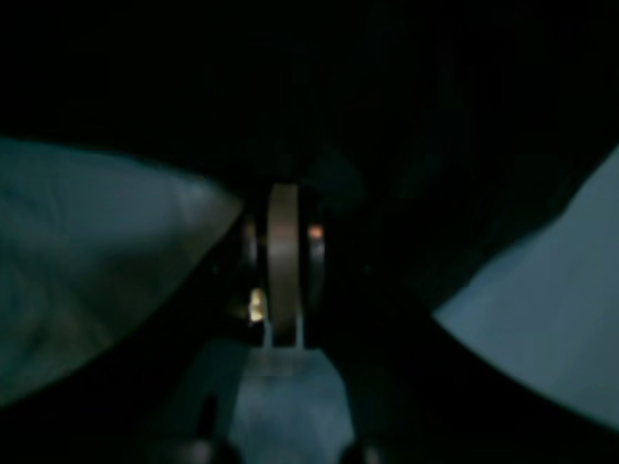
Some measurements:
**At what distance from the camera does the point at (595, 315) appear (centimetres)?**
19.9 cm.

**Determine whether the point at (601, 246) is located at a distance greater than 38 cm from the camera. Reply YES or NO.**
NO.

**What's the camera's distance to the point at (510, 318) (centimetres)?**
21.1 cm.

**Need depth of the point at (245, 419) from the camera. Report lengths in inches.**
10.0 in.

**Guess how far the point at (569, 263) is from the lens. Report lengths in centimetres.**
20.5 cm.

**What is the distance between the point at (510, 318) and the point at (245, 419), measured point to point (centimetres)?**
17.6 cm.

